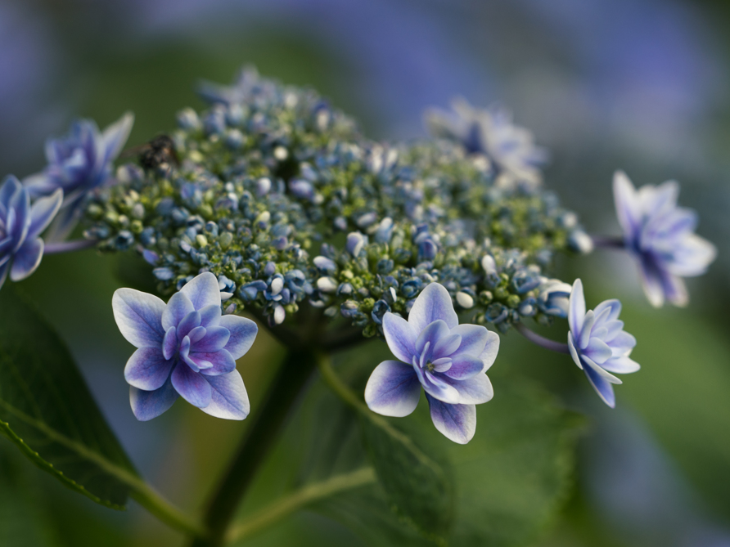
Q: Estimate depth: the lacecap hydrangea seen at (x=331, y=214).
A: Maybe 218 mm.
